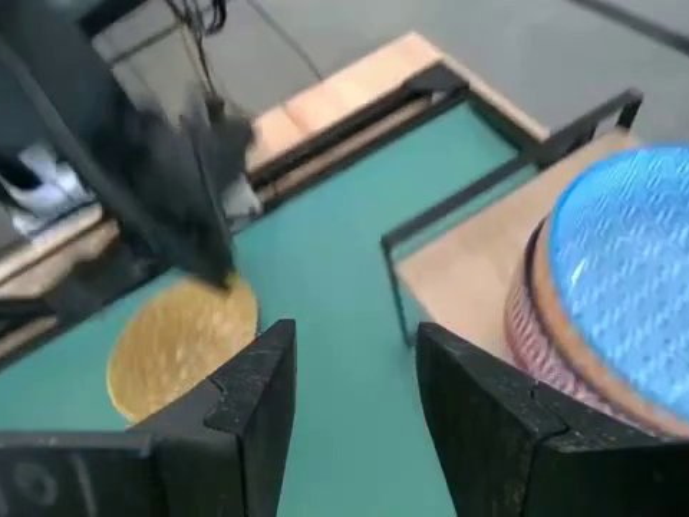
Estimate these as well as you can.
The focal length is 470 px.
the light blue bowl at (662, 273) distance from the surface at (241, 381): 0.191 metres
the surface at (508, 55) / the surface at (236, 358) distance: 1.889 metres
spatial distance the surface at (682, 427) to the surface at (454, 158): 0.415 metres
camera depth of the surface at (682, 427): 0.174 metres
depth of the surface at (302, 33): 2.010 metres
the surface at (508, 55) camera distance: 1.708 metres
